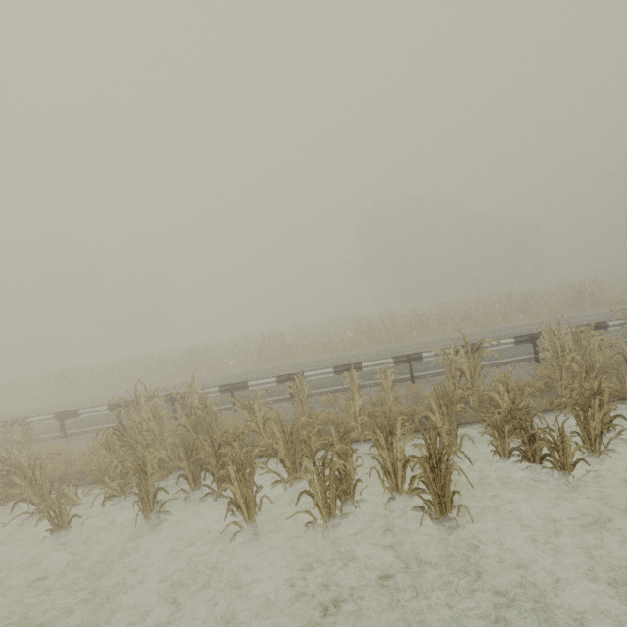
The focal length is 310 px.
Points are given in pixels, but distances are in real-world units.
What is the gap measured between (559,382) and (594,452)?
2.48 meters

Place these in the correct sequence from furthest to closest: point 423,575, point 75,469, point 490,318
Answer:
point 490,318
point 75,469
point 423,575

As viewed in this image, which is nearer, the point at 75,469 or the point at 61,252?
the point at 75,469

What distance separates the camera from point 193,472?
21.4 feet

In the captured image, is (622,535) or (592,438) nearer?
(622,535)

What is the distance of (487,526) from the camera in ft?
16.0

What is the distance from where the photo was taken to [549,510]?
4.96 m

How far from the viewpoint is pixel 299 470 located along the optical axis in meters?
6.15

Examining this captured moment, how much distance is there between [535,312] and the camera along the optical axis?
20.0 meters

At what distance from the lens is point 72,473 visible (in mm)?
7828

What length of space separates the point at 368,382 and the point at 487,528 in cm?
614

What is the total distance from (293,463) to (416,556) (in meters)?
2.55

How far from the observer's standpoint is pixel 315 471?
15.0 ft

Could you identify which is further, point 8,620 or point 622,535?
point 8,620

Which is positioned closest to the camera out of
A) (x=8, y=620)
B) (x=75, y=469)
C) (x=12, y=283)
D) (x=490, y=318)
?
(x=8, y=620)

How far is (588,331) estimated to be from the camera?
26.5 feet

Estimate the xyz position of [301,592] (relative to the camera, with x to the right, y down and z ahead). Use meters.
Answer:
(-0.17, 3.82, 4.30)

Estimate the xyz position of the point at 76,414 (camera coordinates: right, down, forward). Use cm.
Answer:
(-837, 359, 1109)

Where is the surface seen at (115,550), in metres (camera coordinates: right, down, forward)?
(-3.71, 4.42, 5.86)
